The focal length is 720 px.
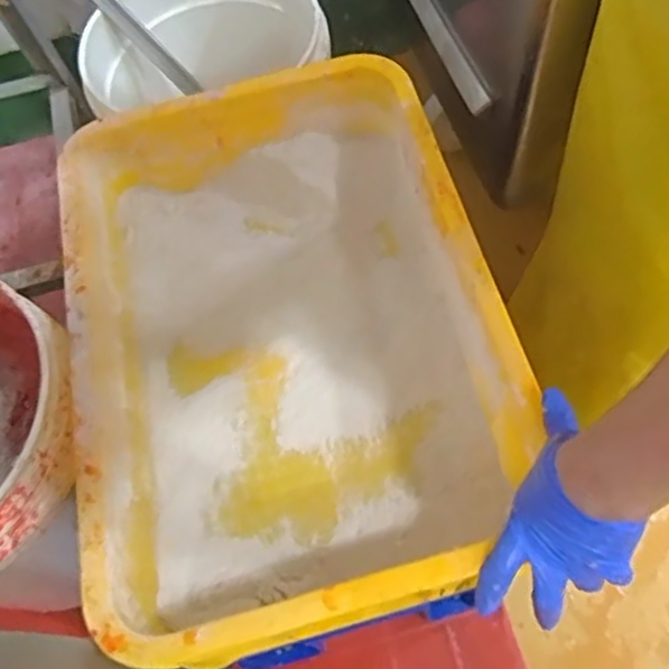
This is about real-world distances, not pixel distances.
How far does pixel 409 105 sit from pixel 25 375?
0.477 metres

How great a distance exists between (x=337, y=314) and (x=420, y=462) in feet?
0.602

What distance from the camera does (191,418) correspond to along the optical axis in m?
0.766

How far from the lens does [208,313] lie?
80.9 centimetres

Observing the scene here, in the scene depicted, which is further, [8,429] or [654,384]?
[8,429]

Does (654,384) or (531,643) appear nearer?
(654,384)

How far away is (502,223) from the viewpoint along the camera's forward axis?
126.1 centimetres

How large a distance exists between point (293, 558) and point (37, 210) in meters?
0.840

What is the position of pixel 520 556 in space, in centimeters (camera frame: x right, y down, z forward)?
(13.2, 15.4, 52.5)

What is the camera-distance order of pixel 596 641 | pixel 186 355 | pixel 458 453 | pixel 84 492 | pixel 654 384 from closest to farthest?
pixel 654 384 → pixel 84 492 → pixel 458 453 → pixel 186 355 → pixel 596 641

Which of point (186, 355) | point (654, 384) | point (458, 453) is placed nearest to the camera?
point (654, 384)

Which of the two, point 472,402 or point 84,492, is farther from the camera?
point 472,402

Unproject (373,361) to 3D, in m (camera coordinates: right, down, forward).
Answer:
(0.042, 0.026, 0.770)

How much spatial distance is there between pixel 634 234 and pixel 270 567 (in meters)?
0.458

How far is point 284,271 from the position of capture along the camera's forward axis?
0.814 m

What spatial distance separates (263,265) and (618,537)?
1.592 ft

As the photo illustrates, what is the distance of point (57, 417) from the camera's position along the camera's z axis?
65.2 centimetres

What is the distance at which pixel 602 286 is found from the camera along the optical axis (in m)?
0.743

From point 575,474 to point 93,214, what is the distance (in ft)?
1.711

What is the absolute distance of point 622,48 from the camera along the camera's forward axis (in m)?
0.572

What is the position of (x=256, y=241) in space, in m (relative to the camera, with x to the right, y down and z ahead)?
(-0.092, -0.112, 0.837)

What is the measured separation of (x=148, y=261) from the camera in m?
0.800

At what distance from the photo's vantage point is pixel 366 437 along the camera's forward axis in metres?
0.742
